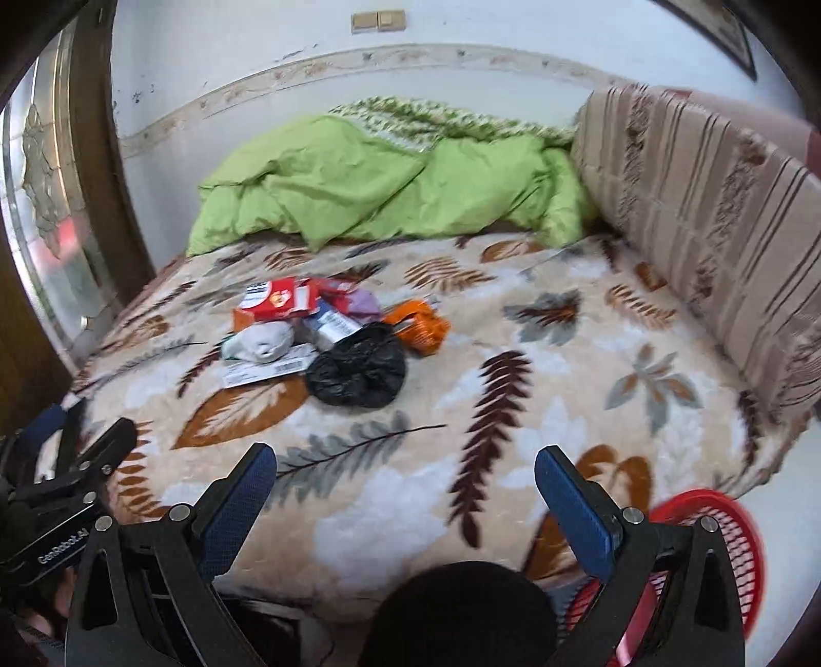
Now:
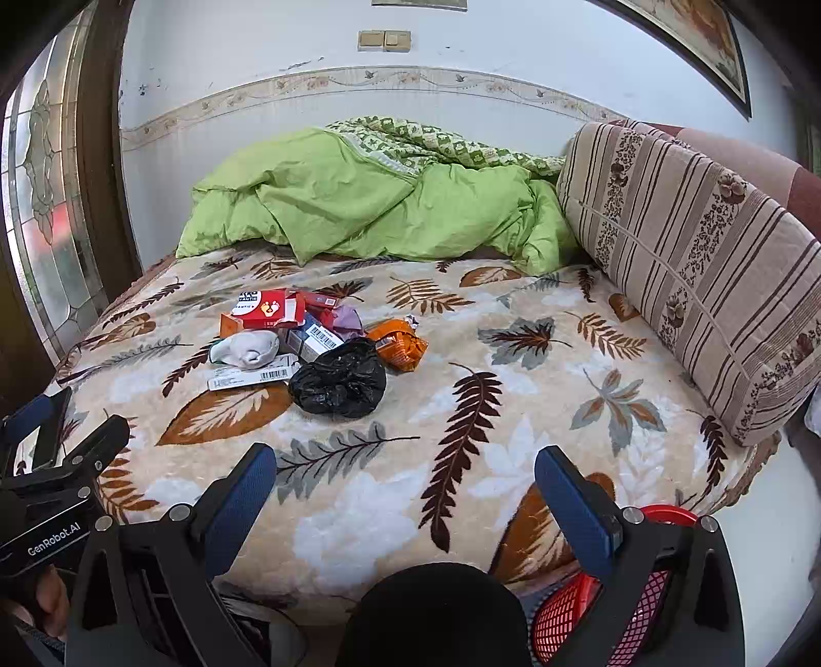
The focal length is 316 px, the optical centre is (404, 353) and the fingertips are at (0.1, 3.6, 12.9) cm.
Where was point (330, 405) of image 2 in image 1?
[349, 396]
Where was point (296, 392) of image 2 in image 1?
[312, 384]
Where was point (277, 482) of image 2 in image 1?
[294, 481]
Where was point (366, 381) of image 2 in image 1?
[385, 368]
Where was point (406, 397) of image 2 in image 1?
[429, 383]
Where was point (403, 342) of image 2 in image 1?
[424, 324]
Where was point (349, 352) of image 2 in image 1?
[366, 338]
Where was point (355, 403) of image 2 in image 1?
[375, 392]
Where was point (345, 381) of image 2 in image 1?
[363, 369]
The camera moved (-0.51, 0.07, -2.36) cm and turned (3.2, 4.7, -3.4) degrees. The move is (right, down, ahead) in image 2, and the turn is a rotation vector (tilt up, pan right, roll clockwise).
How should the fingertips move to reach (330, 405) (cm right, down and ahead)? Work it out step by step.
In image 1: (349, 396)
Lens distortion: small
Corrected for the turn = (349, 396) rotated by (-3.2, -4.7, 3.4) degrees = (318, 411)
Parallax in x = 318 − 330 = -12 px
Pixels from centre = 318 − 404 = -86 px
Depth = (focal length × move right − pixels from centre × move ahead) ÷ parallax = (316 × (-0.51) − (-86) × (-2.36)) ÷ (-12) = (-161.16 − 202.96) ÷ (-12) = -364.12 ÷ (-12) = 30.3 cm
Right of the camera ≈ -7.3 cm
Down from the camera ≈ 5.1 cm
From the fingertips = (right, down, depth) − fingertips = (-7.3, 5.1, 30.3) − (0.1, 3.6, 12.9) = (-7.4, 1.5, 17.4) cm
Between the fingers? no
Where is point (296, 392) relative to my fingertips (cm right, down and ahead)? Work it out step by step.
In image 1: (312, 384)
Lens distortion: too large to triangulate
Depth by eye ≈ 30.9 cm
Right of the camera ≈ -11.1 cm
Down from the camera ≈ 3.9 cm
From the fingertips = (right, down, depth) − fingertips = (-11.1, 3.9, 30.9) − (0.1, 3.6, 12.9) = (-11.2, 0.3, 18.0) cm
Between the fingers? no
